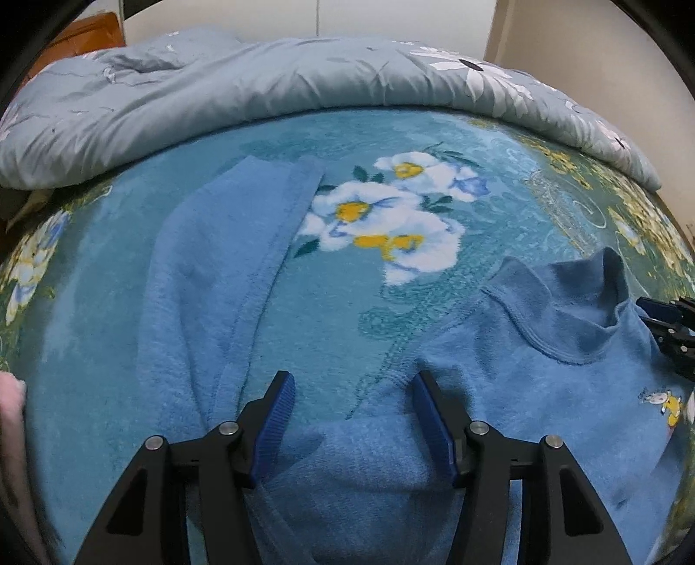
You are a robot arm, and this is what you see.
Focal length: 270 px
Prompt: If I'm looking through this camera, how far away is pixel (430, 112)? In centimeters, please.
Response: Around 29.2 centimeters.

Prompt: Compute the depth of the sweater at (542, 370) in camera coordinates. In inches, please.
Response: It's about 4.9 inches away.

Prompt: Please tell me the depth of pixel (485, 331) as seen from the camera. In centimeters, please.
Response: About 13.6 centimeters from the camera.

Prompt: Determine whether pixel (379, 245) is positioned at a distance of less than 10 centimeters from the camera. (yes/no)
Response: no

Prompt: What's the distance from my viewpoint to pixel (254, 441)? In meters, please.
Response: About 0.072 meters from the camera.

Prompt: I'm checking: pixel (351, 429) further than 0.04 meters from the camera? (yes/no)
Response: yes

